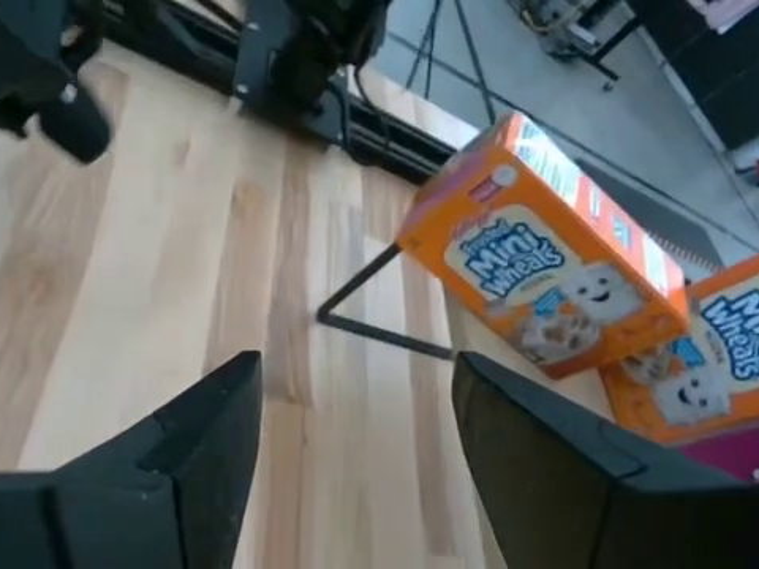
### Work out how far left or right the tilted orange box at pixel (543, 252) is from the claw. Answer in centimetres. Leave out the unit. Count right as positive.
+9.5

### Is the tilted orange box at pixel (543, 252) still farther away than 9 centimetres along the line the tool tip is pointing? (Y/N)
Y

